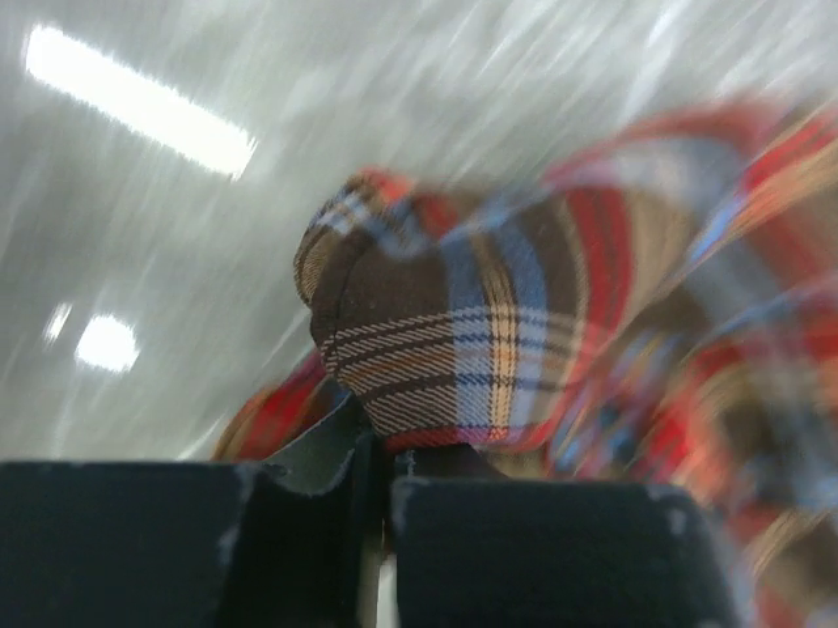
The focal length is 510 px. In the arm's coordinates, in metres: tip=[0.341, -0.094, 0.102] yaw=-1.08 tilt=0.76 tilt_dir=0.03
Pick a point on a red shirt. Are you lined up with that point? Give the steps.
Red shirt: pixel (472, 340)
Where the gripper would land if lowered straight down: (324, 313)
Offset right in the image ≈ -0.001 m
Offset up in the image ≈ 0.023 m (measured in the arm's xy plane; from this camera angle, the point appears below the landing spot)
Image right, in the arm's axes = (cos(yaw), sin(yaw)) = (cos(-1.08), sin(-1.08)) = (0.471, -0.882)
Image up, in the arm's axes = (-sin(yaw), cos(yaw)) = (0.882, 0.471)
Move = offset right * image right + offset up * image up = -0.001 * (0.471, -0.882) + 0.023 * (0.882, 0.471) = (0.020, 0.012) m
Target = tip + move = (0.341, -0.094) + (0.020, 0.012) = (0.361, -0.082) m
Distance to move = sqrt(0.020^2 + 0.012^2) = 0.023 m
Lined up (within 0.02 m)? 0.023 >= 0.02, so no
